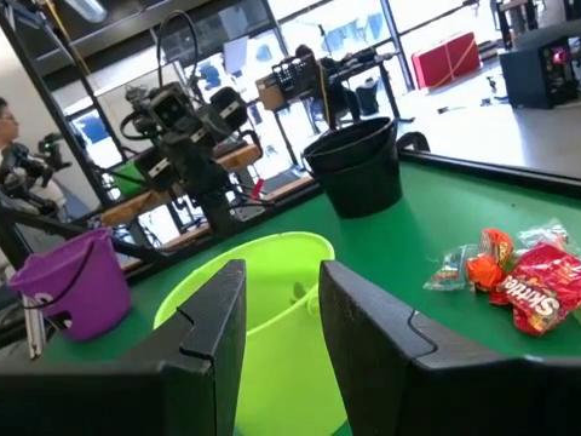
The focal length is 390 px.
Q: I need to know which of the spot at 380,175 and the spot at 460,52 is farther from the camera.
A: the spot at 460,52
Q: Depth reading at the spot at 363,97?
A: 4.77 m
Q: Check whether the distance from the camera to the spot at 521,90 is below 2 m. Return a boolean.
A: false
Q: Can you tell if the spot at 448,122 is more than 2.5 m away from the camera? Return a boolean.
A: true
